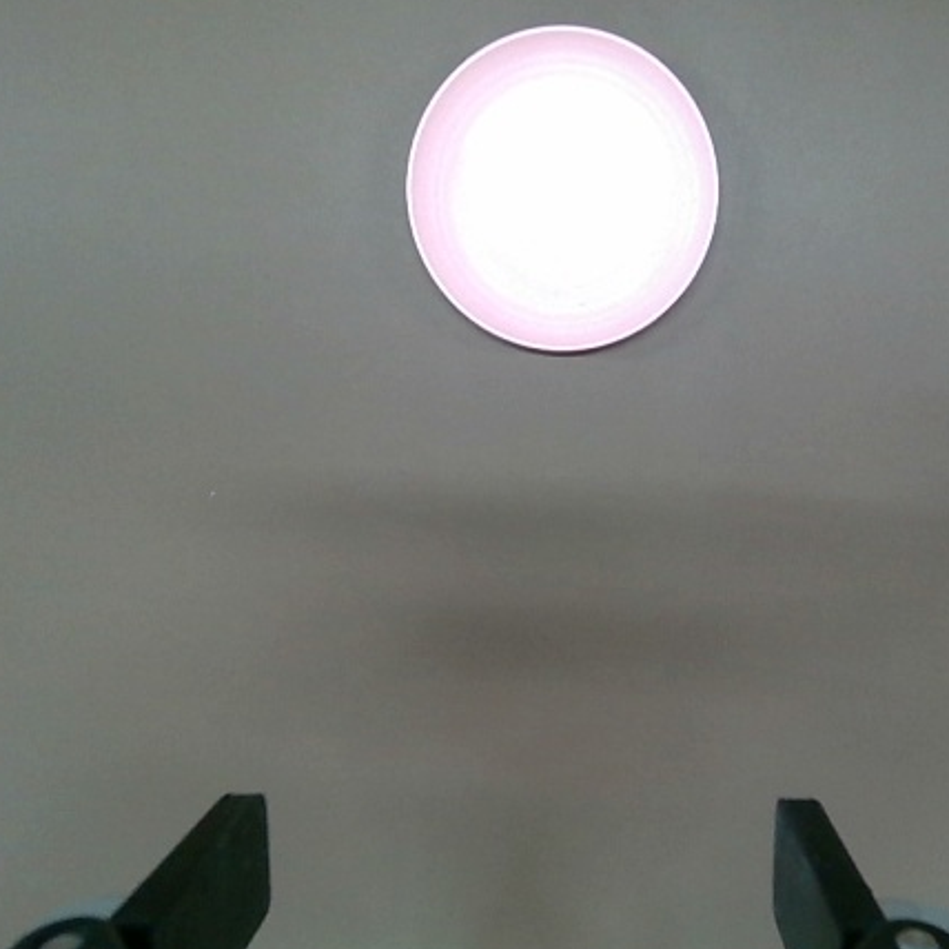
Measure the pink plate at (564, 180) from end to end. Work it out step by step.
True size ≈ 19.7 cm
Edges: (451, 76), (675, 300)
Apparent size = sqrt((675 - 451)^2 + (300 - 76)^2) = 317 px
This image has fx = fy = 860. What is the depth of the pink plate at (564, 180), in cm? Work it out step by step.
Depth = focal length * true size / apparent size = 860 * 19.7 / 317 = 53.4 cm
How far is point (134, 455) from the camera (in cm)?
60.4
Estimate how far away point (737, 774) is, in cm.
64.6
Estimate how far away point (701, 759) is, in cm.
64.4
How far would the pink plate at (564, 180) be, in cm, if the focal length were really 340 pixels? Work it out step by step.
Depth = focal length * true size / apparent size = 340 * 19.7 / 317 = 21.1 cm
